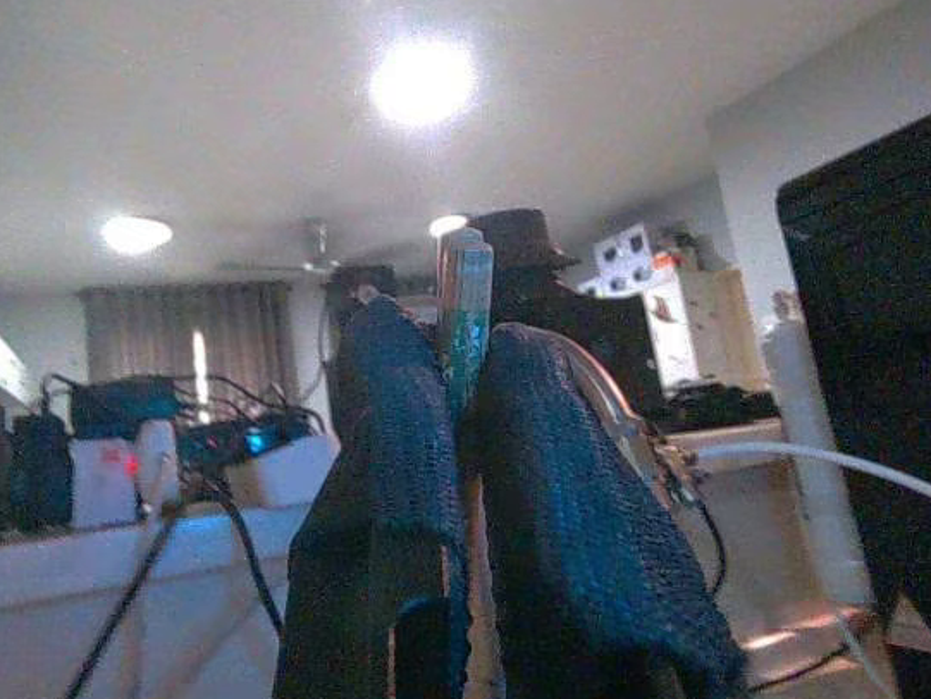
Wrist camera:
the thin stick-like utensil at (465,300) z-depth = 8.8 cm
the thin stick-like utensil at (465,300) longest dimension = 2.3 cm
